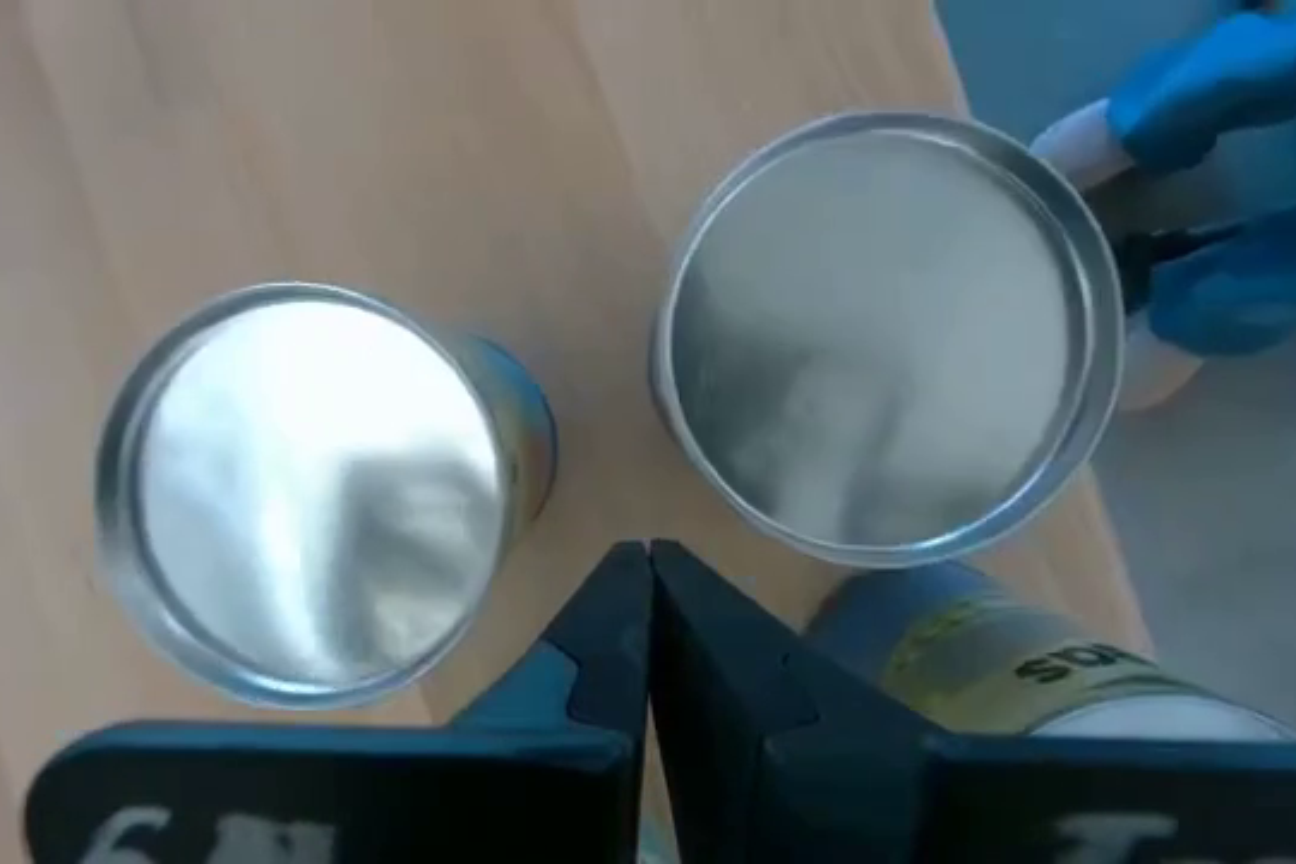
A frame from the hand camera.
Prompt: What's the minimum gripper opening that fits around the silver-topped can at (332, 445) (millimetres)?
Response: Best guess: 66 mm.

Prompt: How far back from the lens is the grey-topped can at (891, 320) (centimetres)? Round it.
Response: 12 cm, roughly.

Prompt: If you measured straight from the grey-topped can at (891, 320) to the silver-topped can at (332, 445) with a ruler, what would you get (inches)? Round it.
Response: Roughly 4 in in a straight line.

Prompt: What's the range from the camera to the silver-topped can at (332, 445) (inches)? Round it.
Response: About 5 in.

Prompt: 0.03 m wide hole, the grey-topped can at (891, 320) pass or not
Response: No.

